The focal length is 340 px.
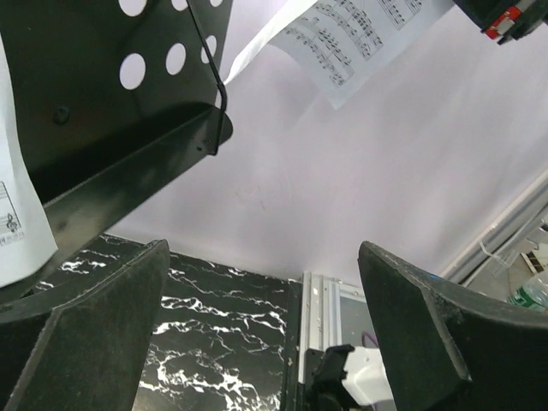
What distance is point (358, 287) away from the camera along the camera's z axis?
817mm

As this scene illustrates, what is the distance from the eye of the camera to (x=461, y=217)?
654 mm

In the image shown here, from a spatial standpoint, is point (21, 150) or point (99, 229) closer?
point (21, 150)

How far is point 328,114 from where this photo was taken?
20.81 inches

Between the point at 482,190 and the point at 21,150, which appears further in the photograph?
the point at 482,190

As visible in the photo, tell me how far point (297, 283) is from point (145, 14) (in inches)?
26.61

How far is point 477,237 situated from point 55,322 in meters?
0.763

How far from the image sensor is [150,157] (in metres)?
0.248

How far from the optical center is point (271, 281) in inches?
30.06

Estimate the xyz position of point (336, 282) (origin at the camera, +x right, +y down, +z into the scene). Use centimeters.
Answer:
(16.5, 17.8, 81.0)

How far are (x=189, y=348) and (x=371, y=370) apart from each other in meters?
0.319

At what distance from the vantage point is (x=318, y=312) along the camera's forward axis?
73.7 centimetres

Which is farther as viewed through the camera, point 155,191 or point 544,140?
point 544,140

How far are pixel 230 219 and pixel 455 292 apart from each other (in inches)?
24.53

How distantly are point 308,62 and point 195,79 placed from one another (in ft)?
0.456

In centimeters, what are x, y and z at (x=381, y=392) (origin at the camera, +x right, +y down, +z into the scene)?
(15.6, 25.3, 45.6)

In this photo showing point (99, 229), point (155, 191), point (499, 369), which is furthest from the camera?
point (155, 191)

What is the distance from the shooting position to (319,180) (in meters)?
0.615

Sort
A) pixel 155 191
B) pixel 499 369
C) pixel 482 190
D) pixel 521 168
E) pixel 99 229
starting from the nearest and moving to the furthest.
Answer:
pixel 499 369 < pixel 99 229 < pixel 155 191 < pixel 521 168 < pixel 482 190

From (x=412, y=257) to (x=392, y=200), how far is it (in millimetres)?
180

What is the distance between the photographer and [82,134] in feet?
0.624

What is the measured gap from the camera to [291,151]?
57.6 cm

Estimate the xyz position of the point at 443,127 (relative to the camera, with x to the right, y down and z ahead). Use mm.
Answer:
(283, -130, 535)
